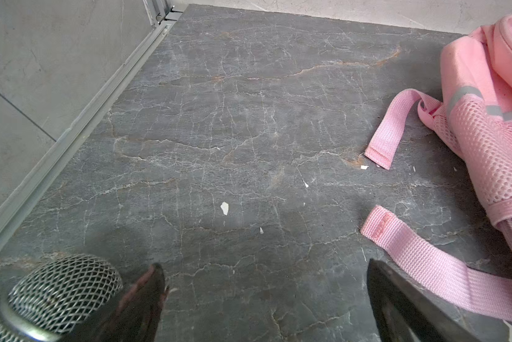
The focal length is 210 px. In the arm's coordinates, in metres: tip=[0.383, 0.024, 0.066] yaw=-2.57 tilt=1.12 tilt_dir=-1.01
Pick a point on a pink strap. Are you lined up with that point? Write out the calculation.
Pink strap: at (491, 295)
Where the gripper would land if it went straight down: (265, 296)
Error right in the image ≈ 0.149 m
Error up in the image ≈ -0.001 m
Image right, in the arm's axes = (cos(yaw), sin(yaw)) = (cos(-2.57), sin(-2.57)) = (-0.841, -0.541)
Image up, in the arm's axes = (-sin(yaw), cos(yaw)) = (0.541, -0.841)
Move = error right × image right + error up × image up = 0.149 × (-0.841, -0.541) + (-0.001) × (0.541, -0.841) = (-0.126, -0.080) m
Goal = tip + move = (0.383, 0.024) + (-0.126, -0.080) = (0.257, -0.056) m
Distance to move = √((-0.126)² + (-0.080)²) = 0.149 m
Lined up (within 0.02 m)? 0.149 ≥ 0.02, so no
